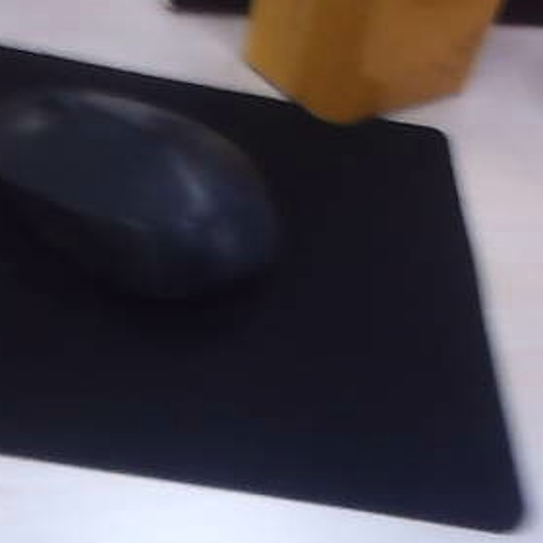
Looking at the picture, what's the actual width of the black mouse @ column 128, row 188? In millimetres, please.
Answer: 52
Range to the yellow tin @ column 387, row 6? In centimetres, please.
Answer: 30
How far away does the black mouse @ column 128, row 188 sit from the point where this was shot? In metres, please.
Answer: 0.23
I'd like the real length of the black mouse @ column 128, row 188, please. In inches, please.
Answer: 4
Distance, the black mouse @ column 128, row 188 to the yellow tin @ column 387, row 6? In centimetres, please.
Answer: 13
